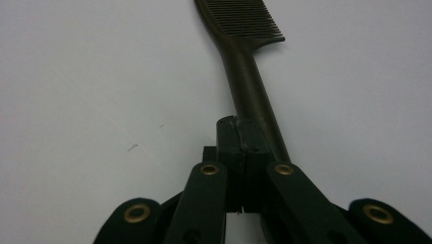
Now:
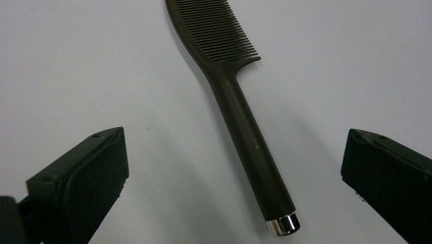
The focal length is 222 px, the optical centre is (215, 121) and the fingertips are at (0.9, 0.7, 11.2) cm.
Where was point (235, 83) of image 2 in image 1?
[250, 58]
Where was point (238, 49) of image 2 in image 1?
[260, 28]
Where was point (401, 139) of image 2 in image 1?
out of view
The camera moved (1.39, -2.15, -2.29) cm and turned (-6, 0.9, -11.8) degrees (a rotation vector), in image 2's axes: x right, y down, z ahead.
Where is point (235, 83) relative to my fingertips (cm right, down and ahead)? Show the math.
Same point in image 1: (250, 58)
Lens distortion: small
Without the rotation = (250, 58) rotated by (6, -0.9, 11.8) degrees = (263, 41)
Disparity in y = 41 - 83 = -42 px
Pixels from centre = 41 - 121 = -80 px
Depth = (focal length * move down - pixels from centre * move ahead) / disparity = (222 * (-2.15) - (-80) * (-2.29)) / (-42) = (-477.3 - 183.2) / (-42) = -660.5 / (-42) = 15.7 cm
Right of the camera = (x - centre x) * depth / focal length = (235 - 215) * 15.7 / 222 = 1.4 cm
Down from the camera = (y - centre y) * depth / focal length = (83 - 121) * 15.7 / 222 = -2.7 cm
Offset = (right, down, depth) - fingertips = (1.4, -2.7, 15.7) - (0.9, 0.7, 11.2) = (0.5, -3.4, 4.5) cm
Would the fingertips close on that exact spot? no
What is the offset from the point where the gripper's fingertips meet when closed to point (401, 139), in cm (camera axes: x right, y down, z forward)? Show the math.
Same point in image 1: out of view, so can't triangulate
Depth: about 16.7 cm
Right of the camera: about 14.2 cm
Down from the camera: about 1.4 cm
Offset = (right, down, depth) - fingertips = (14.2, 1.4, 16.7) - (0.9, 0.7, 11.2) = (13.3, 0.7, 5.5) cm
Would the fingertips close on that exact spot? no
